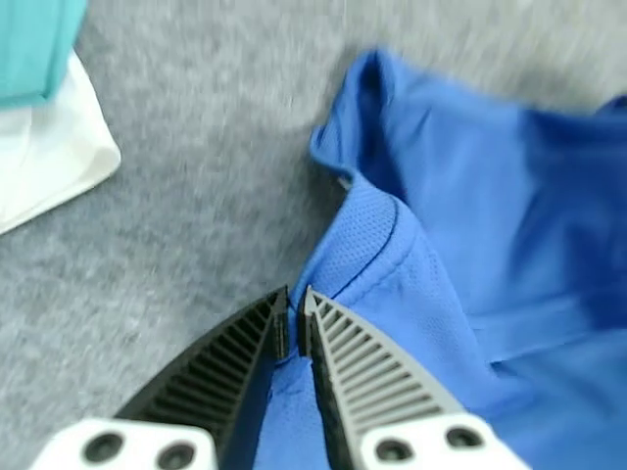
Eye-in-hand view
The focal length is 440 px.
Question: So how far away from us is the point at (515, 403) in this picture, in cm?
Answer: 17.4

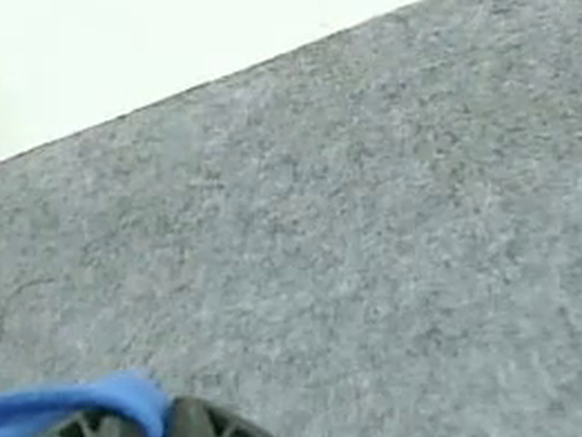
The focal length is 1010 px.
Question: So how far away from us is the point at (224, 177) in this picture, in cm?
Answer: 42.7

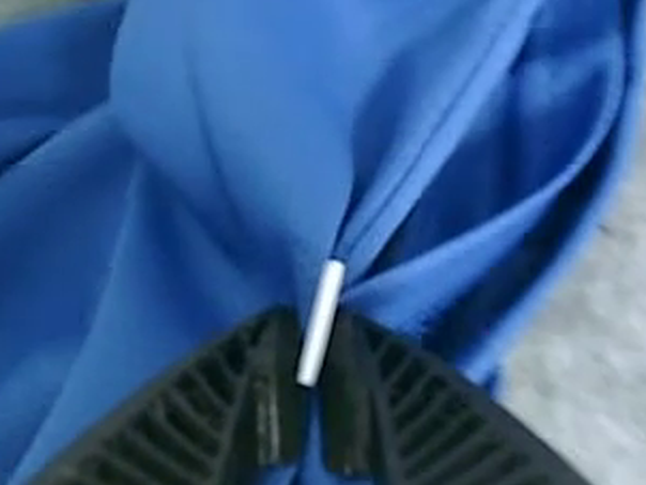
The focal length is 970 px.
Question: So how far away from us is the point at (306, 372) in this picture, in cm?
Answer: 12.3

